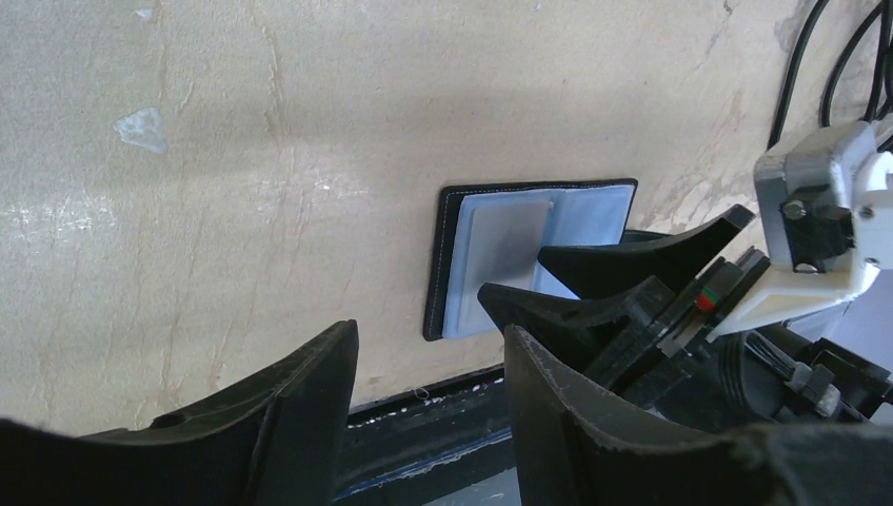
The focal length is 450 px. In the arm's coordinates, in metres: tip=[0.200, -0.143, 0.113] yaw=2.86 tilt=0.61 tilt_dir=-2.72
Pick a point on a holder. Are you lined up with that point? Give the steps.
Holder: at (464, 264)
Going straight down, the gripper lands at: (339, 221)
Offset right in the image ≈ 0.071 m
Offset up in the image ≈ -0.037 m
Image right, in the arm's axes = (cos(yaw), sin(yaw)) = (cos(2.86), sin(2.86)) = (-0.961, 0.278)
Image up, in the arm's axes = (-sin(yaw), cos(yaw)) = (-0.278, -0.961)
Move = offset right × image right + offset up × image up = 0.071 × (-0.961, 0.278) + (-0.037) × (-0.278, -0.961) = (-0.058, 0.055) m
Target = tip + move = (0.200, -0.143) + (-0.058, 0.055) = (0.142, -0.088) m
Distance to move = √((-0.058)² + 0.055²) = 0.080 m
Lined up (within 0.02 m)? 0.080 ≥ 0.02, so no
